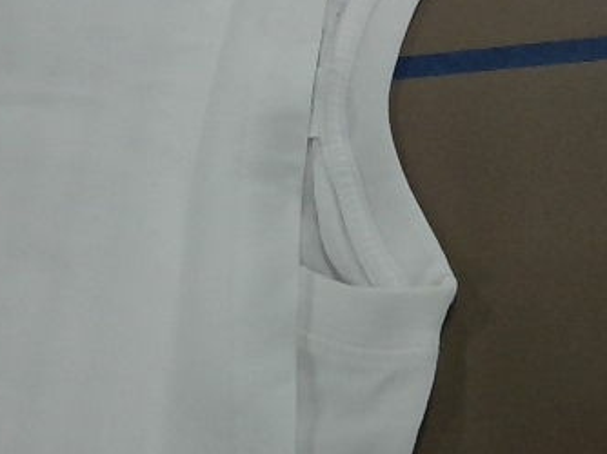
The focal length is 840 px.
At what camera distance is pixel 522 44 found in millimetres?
309

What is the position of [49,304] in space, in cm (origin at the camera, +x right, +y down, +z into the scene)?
(-9.5, 2.8, 33.7)

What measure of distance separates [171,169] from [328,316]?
0.092 m

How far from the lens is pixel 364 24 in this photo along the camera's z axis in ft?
1.092

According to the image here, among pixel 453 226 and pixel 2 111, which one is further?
pixel 2 111

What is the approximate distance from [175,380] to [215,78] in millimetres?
120

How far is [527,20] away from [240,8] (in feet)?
0.396

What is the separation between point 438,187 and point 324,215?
4.3cm

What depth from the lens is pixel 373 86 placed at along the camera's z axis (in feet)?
1.061

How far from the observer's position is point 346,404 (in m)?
0.283

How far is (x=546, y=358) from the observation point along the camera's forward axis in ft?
0.888

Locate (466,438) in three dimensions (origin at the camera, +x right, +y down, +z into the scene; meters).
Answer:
(0.052, 0.068, 0.272)

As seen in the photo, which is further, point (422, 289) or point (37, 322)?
point (37, 322)

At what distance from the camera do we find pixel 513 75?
30.6 centimetres

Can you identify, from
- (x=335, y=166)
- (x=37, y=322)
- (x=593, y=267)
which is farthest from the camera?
(x=37, y=322)

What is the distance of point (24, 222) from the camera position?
354mm

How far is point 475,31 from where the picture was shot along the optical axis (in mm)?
317

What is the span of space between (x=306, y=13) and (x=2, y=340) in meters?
0.172

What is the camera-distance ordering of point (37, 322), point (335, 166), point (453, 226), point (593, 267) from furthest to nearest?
point (37, 322) > point (335, 166) > point (453, 226) > point (593, 267)

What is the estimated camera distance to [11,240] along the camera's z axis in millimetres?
353

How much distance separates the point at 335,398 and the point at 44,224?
14.3 cm

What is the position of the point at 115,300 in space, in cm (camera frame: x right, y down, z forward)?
(-6.9, 2.7, 32.8)

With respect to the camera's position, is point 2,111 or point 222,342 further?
point 2,111
